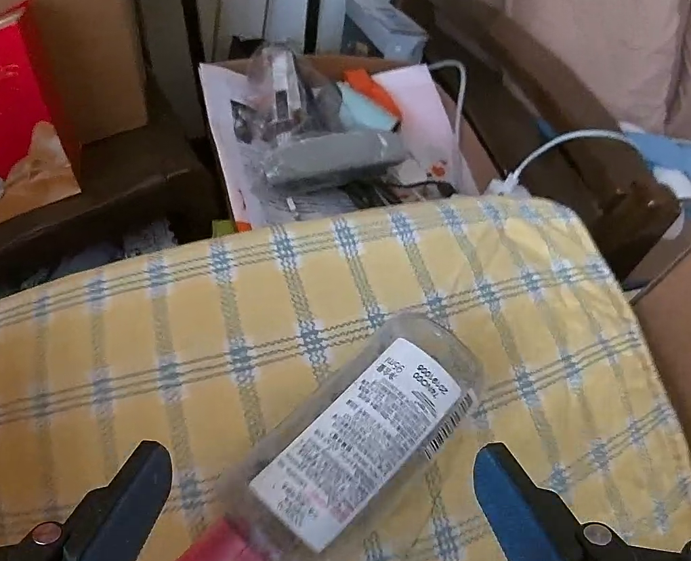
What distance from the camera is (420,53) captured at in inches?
25.72

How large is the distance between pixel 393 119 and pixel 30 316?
47.6cm

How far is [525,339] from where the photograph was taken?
183 mm

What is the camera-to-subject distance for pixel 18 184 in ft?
1.20

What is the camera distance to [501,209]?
22.9 centimetres

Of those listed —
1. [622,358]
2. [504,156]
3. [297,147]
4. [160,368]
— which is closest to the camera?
[160,368]

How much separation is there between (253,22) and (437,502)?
2.896 feet

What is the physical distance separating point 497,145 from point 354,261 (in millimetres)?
421

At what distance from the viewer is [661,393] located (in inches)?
7.00

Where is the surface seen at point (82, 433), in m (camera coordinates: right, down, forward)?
(-0.102, 0.057, 0.131)

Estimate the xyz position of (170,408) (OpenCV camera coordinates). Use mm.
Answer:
(-66, 47, 143)

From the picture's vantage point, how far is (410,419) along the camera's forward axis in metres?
0.12

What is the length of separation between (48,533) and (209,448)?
0.275 feet

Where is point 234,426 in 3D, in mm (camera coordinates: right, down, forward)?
(-41, 53, 144)

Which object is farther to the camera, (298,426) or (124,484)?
(298,426)

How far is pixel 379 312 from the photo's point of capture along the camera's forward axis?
0.18 meters

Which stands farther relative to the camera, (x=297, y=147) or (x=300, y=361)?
(x=297, y=147)

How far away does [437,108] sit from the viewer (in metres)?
0.59

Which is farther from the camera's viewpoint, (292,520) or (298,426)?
(298,426)

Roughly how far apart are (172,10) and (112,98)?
0.25m

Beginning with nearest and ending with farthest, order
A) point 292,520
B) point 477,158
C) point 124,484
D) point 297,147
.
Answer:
point 124,484 < point 292,520 < point 297,147 < point 477,158

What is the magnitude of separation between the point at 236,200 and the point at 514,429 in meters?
0.32

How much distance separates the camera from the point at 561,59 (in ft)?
1.91
